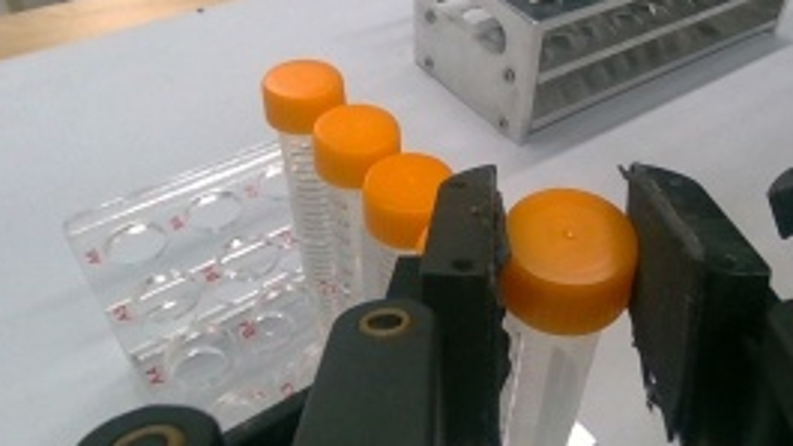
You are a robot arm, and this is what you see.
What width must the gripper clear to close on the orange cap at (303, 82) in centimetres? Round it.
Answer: approximately 2 cm
